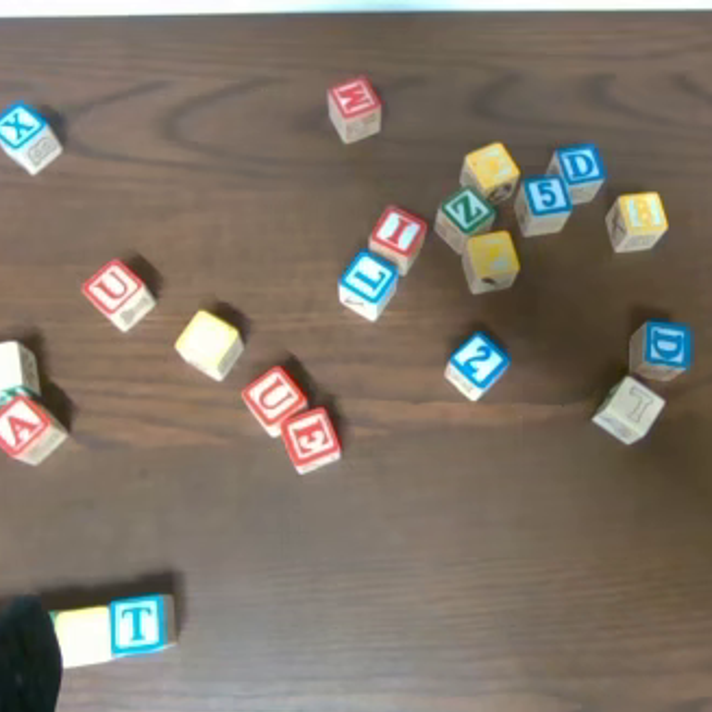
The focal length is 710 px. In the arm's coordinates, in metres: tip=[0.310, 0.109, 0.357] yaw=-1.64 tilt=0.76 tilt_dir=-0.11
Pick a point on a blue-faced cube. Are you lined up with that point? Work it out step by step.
Blue-faced cube: at (477, 366)
Where the gripper would land if lowered straight down: (375, 635)
Offset right in the image ≈ 0.062 m
Offset up in the image ≈ 0.166 m
Image right, in the arm's axes = (cos(yaw), sin(yaw)) = (cos(-1.64), sin(-1.64)) = (-0.069, -0.998)
Image up, in the arm's axes = (-sin(yaw), cos(yaw)) = (0.998, -0.069)
Move = offset right × image right + offset up × image up = 0.062 × (-0.069, -0.998) + 0.166 × (0.998, -0.069) = (0.161, -0.073) m
New position = tip + move = (0.310, 0.109) + (0.161, -0.073) = (0.471, 0.036) m
Distance to move = √(0.161² + (-0.073)²) = 0.177 m
Lined up (within 0.02 m)? 0.177 ≥ 0.02, so no
